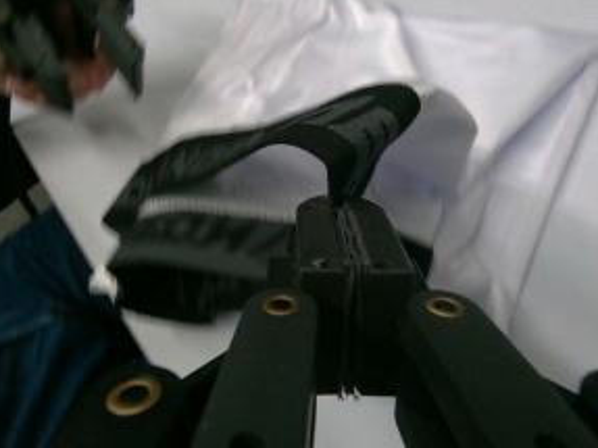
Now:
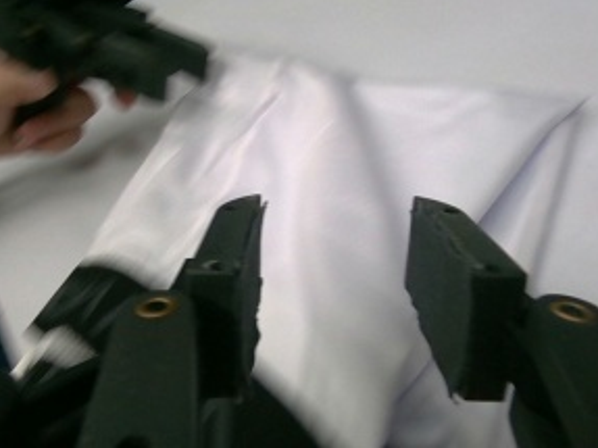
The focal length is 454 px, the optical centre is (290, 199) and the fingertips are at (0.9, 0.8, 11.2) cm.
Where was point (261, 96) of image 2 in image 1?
[313, 21]
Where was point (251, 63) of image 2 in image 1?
out of view
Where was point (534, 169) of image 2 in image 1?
[567, 95]
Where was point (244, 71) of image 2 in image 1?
out of view
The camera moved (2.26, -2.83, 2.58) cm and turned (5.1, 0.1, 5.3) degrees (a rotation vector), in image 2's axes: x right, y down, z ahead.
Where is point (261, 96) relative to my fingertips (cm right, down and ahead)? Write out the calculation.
In image 1: (313, 21)
Lens distortion: small
Without the rotation = (313, 21) rotated by (-5.1, -0.1, -5.3) degrees = (297, 65)
Shift in x = 297 - 261 = 36 px
Pixels from centre = 297 - 290 = 7 px
Depth = (focal length * move right - pixels from centre * move ahead) / shift = (454 * 2.26 - 7 * 2.58) / 36 = (1026.04 - 18.06) / 36 = 1007.98 / 36 = 28.0 cm
Right of the camera = (x - centre x) * depth / focal length = (261 - 290) * 28.0 / 454 = -1.8 cm
Down from the camera = (y - centre y) * depth / focal length = (96 - 199) * 28.0 / 454 = -6.4 cm
From the fingertips = (right, down, depth) - fingertips = (-1.8, -6.4, 28.0) - (0.9, 0.8, 11.2) = (-2.7, -7.2, 16.8) cm
Between the fingers? no
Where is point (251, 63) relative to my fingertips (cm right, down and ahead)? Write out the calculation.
In image 1: out of view, so can't triangulate
Depth ≈ 31.1 cm
Right of the camera = (x - centre x) * depth / focal length = (251 - 290) * 31.1 / 454 = -2.7 cm
Down from the camera = (y - centre y) * depth / focal length = (63 - 199) * 31.1 / 454 = -9.3 cm
From the fingertips = (right, down, depth) - fingertips = (-2.7, -9.3, 31.1) - (0.9, 0.8, 11.2) = (-3.6, -10.1, 19.9) cm
Between the fingers? no
